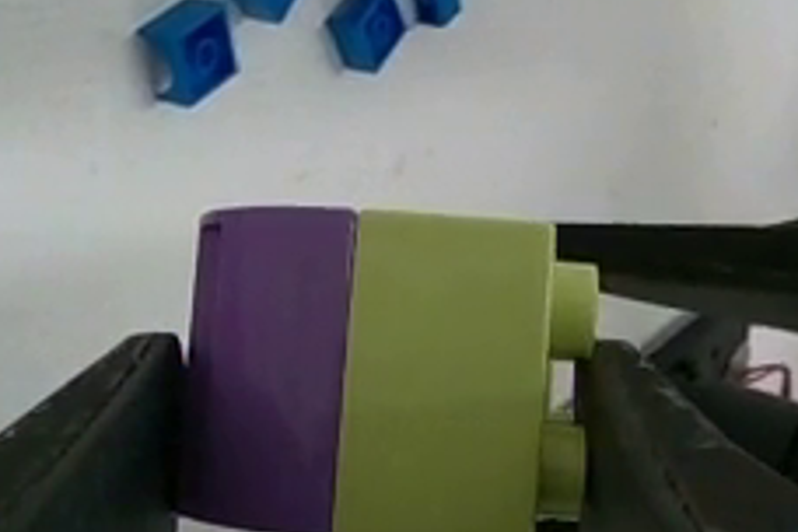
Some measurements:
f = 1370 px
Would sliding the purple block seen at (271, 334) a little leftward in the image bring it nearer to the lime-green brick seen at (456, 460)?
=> no
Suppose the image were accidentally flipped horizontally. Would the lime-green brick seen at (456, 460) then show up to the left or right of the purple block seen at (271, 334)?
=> left
